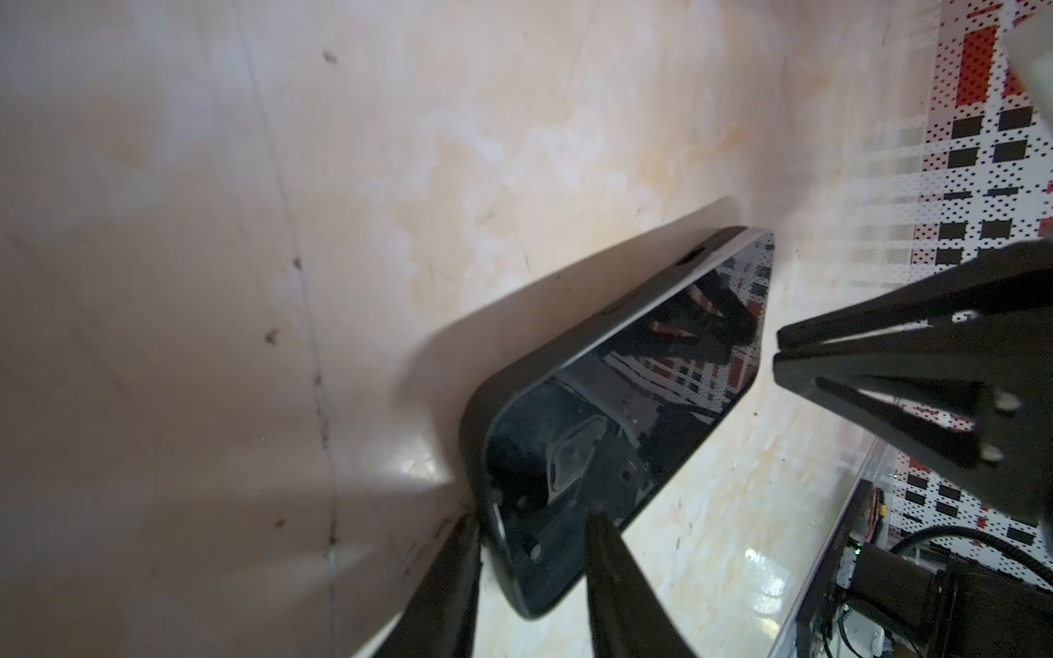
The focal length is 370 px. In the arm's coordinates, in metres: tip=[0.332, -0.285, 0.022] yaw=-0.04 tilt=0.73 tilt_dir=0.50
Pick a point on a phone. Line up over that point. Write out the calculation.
Phone: pixel (583, 426)
Where the gripper would land: (530, 538)
Gap right in the image ≈ 0.016 m
Gap up in the image ≈ 0.025 m
Image right, in the arm's axes = (cos(yaw), sin(yaw)) = (cos(-0.04), sin(-0.04)) = (0.999, -0.040)
Image up, in the arm's axes = (-sin(yaw), cos(yaw)) = (0.040, 0.999)
Move = gap right · image right + gap up · image up = 0.016 · (0.999, -0.040) + 0.025 · (0.040, 0.999) = (0.017, 0.024) m
Target = tip + move = (0.332, -0.285) + (0.017, 0.024) = (0.349, -0.261) m
Length of the move = √(0.017² + 0.024²) = 0.029 m
Lined up already (within 0.02 m)? 0.029 ≥ 0.02, so no
